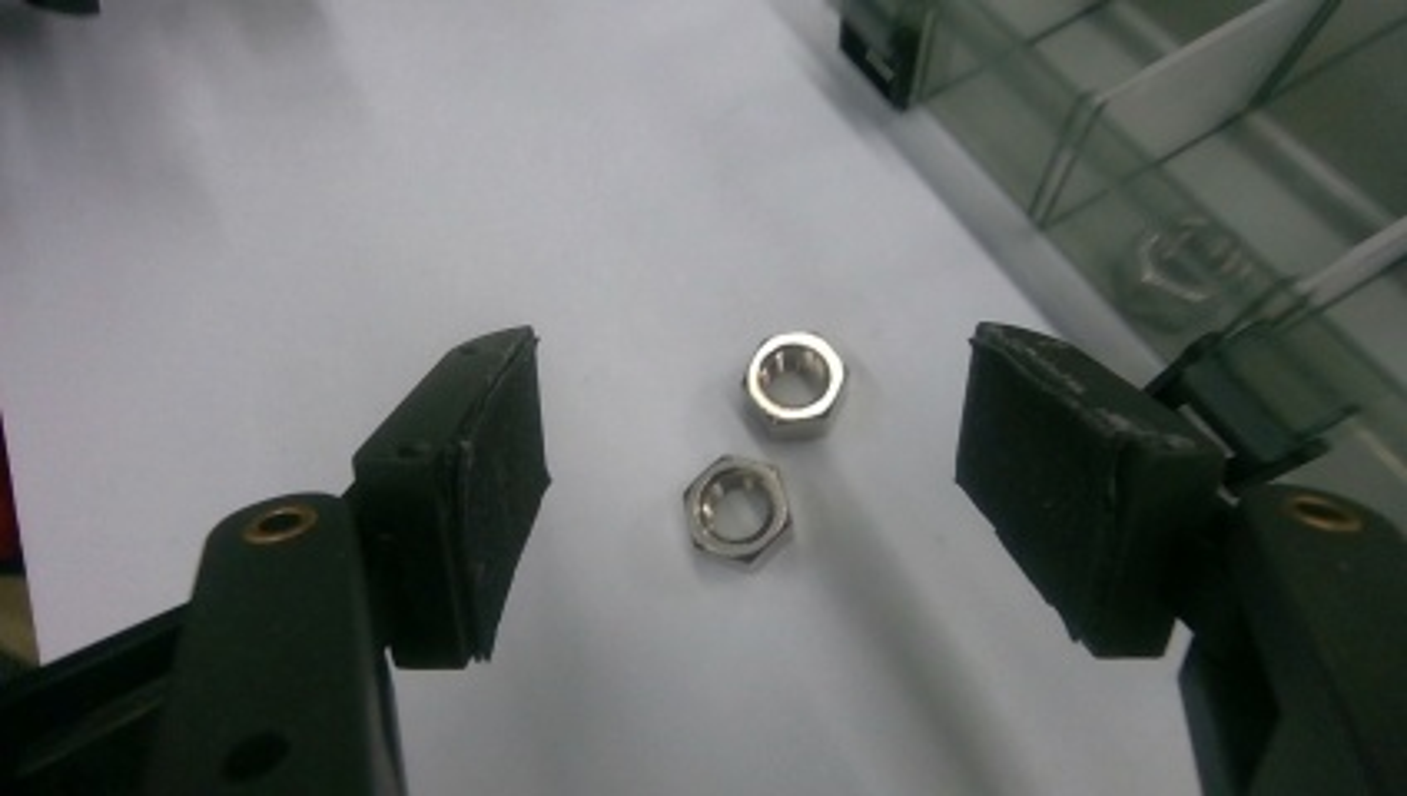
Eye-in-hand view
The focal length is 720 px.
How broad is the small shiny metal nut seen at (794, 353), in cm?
approximately 2.1 centimetres
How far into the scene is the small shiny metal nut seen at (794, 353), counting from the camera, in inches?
approximately 6.4 inches
